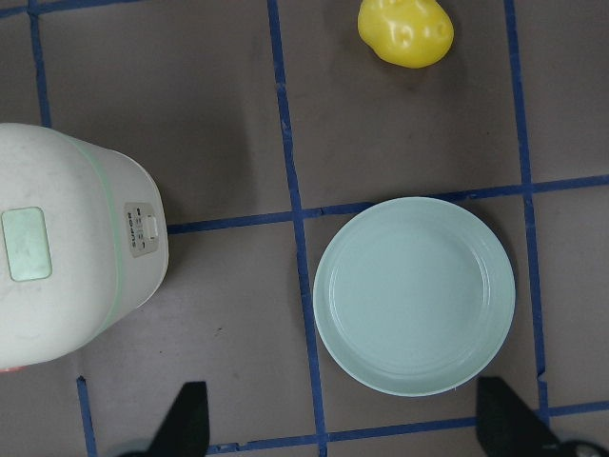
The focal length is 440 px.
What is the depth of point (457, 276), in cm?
45.3
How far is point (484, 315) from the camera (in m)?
0.452
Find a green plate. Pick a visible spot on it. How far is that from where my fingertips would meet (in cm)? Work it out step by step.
Where the fingertips would meet: at (339, 391), depth ≈ 16.0 cm
Green plate: at (415, 292), depth ≈ 45.5 cm
Forward = object depth − fingertip depth = 45.5 − 16.0 = 29.5 cm
Right of the fingertips ≈ 9.8 cm
Down from the fingertips ≈ 0.9 cm
Distance = √(forward² + right² + down²) = √(29.5² + 9.8² + 0.9²) = 31.1 cm
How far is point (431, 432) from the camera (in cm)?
47.0
